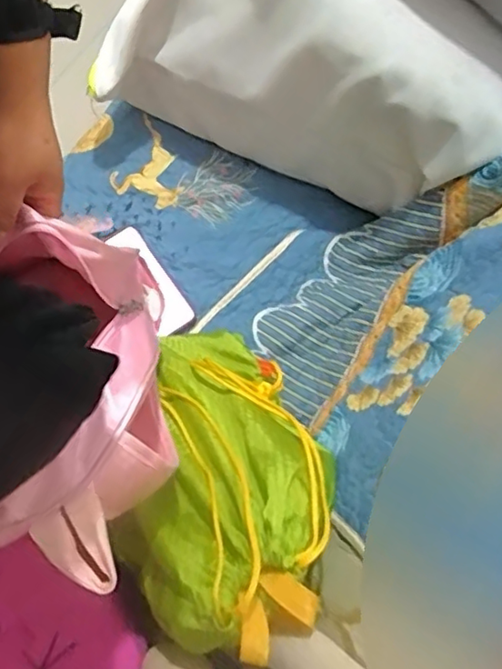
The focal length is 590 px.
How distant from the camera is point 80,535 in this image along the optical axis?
43.9cm

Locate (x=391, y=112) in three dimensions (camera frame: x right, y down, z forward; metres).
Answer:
(0.161, -0.257, 0.673)

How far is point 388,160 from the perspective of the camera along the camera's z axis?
0.736 metres

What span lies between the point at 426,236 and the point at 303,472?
13.41 inches

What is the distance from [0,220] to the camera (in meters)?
0.408

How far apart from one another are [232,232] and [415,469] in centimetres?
39.9

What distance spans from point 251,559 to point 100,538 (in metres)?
0.139

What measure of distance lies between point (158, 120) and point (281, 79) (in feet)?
0.762

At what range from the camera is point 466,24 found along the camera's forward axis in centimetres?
65.5

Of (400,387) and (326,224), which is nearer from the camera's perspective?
(400,387)

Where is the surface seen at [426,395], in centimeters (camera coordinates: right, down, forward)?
(16.3, 5.2, 62.0)

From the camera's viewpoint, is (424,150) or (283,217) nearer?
(424,150)

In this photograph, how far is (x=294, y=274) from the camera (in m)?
0.842

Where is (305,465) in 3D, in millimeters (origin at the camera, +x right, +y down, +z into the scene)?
(45, 113, 582)

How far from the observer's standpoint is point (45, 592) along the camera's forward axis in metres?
0.614

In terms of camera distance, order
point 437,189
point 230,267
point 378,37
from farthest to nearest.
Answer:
point 230,267
point 437,189
point 378,37

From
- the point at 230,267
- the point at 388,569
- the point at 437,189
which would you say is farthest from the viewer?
the point at 230,267

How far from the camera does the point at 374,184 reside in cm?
78.0

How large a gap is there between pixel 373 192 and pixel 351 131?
9.5cm

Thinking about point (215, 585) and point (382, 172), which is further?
point (382, 172)

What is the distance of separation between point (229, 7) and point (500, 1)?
305 mm

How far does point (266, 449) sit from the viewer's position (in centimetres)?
58.4

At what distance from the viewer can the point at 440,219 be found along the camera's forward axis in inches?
28.72
